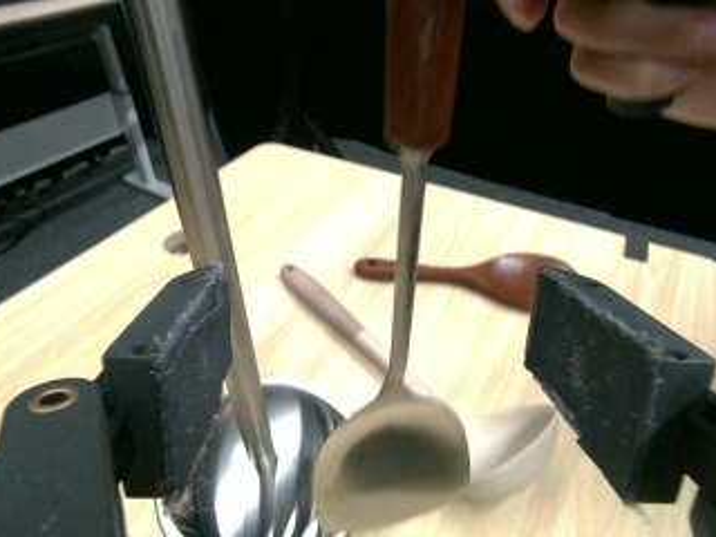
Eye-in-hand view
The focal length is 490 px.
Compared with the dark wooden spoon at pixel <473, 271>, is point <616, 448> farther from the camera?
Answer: no
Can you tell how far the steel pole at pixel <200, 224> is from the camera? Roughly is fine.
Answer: 0.19 m from the camera.
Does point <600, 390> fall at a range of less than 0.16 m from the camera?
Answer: yes
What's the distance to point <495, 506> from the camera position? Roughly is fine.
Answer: The depth is 0.32 m.
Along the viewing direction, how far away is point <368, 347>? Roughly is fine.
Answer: Approximately 0.41 m.
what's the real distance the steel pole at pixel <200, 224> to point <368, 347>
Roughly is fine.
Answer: I get 0.24 m.
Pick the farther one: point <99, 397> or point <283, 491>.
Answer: That would be point <283, 491>.
